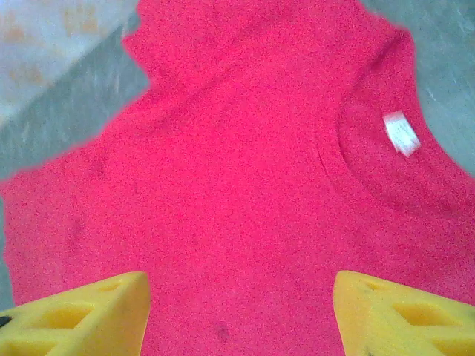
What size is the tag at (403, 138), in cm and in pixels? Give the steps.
Actual span ≈ 3.9 cm
Opposite edges: (389, 114), (412, 153)
Span in pixels = √((412 − 389)² + (153 − 114)²) = 45 px
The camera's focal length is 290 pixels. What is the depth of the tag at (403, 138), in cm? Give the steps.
Distance = focal length × actual span / span in pixels = 290 × 3.9 / 45 = 25.1 cm
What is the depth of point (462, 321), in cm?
6.2
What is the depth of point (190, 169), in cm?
34.6
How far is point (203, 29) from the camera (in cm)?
34.4
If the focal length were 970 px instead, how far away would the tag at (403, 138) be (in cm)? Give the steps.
Distance = focal length × actual span / span in pixels = 970 × 3.9 / 45 = 84.1 cm
